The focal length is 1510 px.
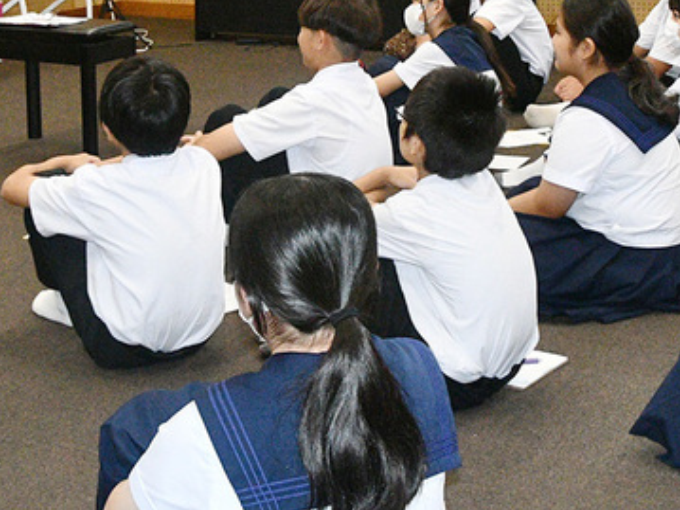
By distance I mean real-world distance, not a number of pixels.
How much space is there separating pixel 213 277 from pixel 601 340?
1013mm

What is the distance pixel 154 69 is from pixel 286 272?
4.64ft

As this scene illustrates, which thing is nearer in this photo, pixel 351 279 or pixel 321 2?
pixel 351 279

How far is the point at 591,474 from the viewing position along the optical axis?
3.00 m

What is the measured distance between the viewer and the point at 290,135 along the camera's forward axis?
3.92m

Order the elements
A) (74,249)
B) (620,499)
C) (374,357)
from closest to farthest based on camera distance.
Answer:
1. (374,357)
2. (620,499)
3. (74,249)

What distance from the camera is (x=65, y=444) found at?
10.3 ft

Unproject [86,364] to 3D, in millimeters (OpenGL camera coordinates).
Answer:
(-590, -253, -3583)

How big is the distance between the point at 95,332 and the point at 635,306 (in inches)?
54.9

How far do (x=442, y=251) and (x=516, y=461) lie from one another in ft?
1.46

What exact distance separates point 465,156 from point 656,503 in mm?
760

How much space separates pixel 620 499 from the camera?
290cm

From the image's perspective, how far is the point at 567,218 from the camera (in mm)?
3872

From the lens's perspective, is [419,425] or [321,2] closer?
[419,425]

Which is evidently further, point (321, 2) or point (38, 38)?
point (38, 38)

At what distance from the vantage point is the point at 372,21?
13.3 feet

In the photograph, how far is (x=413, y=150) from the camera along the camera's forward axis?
305cm

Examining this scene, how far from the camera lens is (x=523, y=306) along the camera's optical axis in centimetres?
314

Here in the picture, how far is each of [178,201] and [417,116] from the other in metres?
0.59

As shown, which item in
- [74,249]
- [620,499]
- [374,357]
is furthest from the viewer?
[74,249]

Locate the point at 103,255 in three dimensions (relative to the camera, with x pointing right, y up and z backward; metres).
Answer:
(-0.52, 0.00, -3.35)

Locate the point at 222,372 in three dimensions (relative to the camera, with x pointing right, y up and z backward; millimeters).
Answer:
(-268, -267, -3516)

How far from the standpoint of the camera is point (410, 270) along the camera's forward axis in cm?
315
